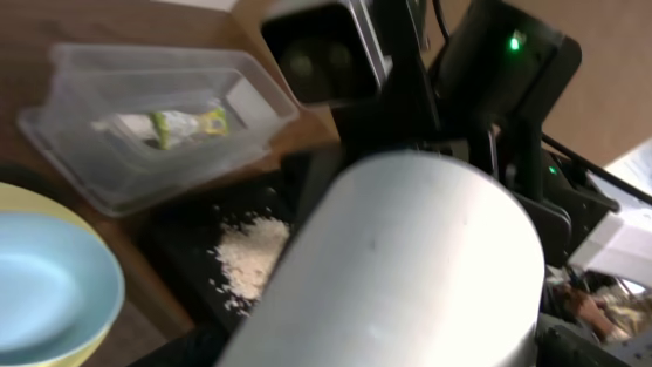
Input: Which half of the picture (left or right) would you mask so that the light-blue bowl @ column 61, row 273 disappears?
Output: left
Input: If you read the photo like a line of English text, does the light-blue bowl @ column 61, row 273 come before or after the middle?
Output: before
